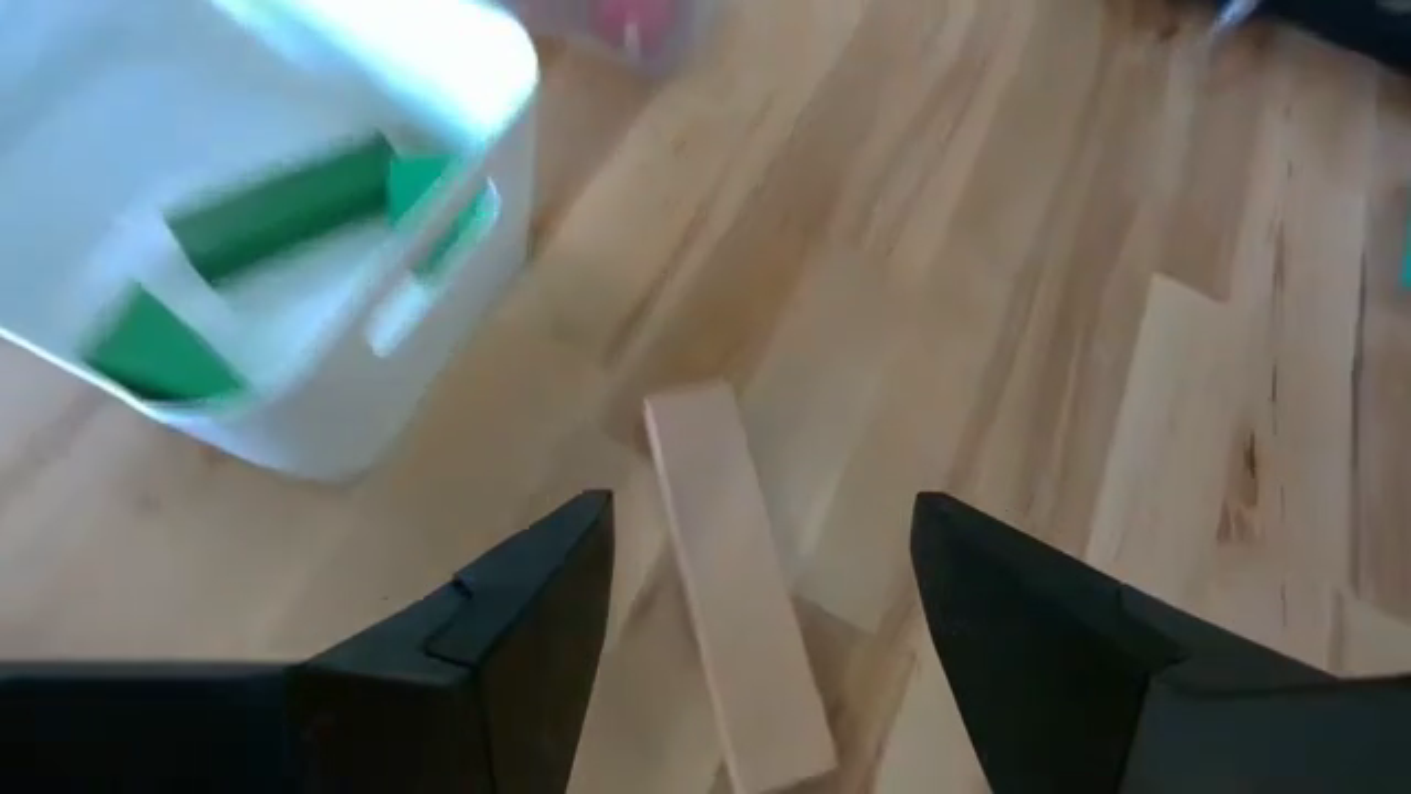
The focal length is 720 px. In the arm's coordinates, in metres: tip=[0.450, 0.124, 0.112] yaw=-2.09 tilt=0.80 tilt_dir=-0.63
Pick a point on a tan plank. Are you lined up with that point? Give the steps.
Tan plank: pixel (733, 585)
Going straight down, the gripper lands at: (700, 633)
Gap right in the image ≈ 0.009 m
Gap up in the image ≈ 0.014 m
Image right, in the arm's axes = (cos(yaw), sin(yaw)) = (cos(-2.09), sin(-2.09)) = (-0.496, -0.868)
Image up, in the arm's axes = (-sin(yaw), cos(yaw)) = (0.868, -0.496)
Move = gap right * image right + gap up * image up = 0.009 * (-0.496, -0.868) + 0.014 * (0.868, -0.496) = (0.008, -0.015) m
New position = tip + move = (0.450, 0.124) + (0.008, -0.015) = (0.458, 0.109) m
Length of the move = sqrt(0.008^2 + (-0.015)^2) = 0.017 m
Lined up (within 0.02 m)? 0.017 < 0.02, so yes
